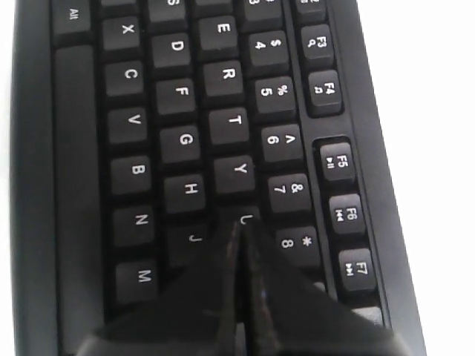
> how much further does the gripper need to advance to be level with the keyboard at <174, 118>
0.04 m forward.
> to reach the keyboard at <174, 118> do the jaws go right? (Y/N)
N
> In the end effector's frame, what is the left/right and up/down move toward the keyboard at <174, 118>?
0.03 m left; 0.04 m up.
